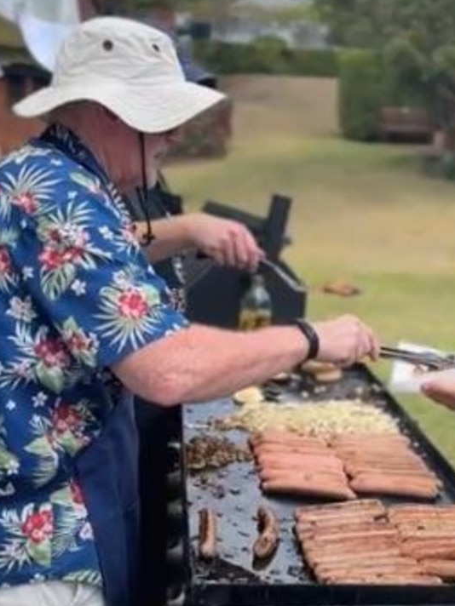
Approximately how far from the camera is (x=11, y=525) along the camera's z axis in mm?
1858

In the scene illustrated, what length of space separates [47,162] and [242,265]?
1.30 metres

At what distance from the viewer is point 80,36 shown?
80.1 inches

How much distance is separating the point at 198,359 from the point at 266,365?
17 centimetres

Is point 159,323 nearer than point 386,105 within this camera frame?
Yes

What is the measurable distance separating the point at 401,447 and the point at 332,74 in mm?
30213

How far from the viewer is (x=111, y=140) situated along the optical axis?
6.48 feet

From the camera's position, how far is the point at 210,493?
8.30 feet

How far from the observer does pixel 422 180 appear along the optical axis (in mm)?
19645

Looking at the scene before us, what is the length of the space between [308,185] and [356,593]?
1717cm

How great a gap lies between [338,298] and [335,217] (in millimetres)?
6119

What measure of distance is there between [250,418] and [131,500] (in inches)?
40.5

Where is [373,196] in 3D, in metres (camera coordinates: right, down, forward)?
(2.30, -1.68, 18.25)

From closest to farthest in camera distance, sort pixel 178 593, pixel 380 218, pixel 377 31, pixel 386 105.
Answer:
pixel 178 593, pixel 380 218, pixel 377 31, pixel 386 105

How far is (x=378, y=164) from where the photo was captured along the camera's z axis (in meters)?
21.3

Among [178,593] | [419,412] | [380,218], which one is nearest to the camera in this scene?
[178,593]

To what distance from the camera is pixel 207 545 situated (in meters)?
2.15

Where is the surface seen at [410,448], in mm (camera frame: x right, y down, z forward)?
(450, 358, 2865)

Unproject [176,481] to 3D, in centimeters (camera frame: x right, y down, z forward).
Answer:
(-12, 44, 287)

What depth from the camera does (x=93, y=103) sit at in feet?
6.38

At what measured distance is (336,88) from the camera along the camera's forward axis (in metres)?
27.6

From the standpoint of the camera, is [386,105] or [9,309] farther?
[386,105]

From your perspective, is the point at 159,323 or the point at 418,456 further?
the point at 418,456
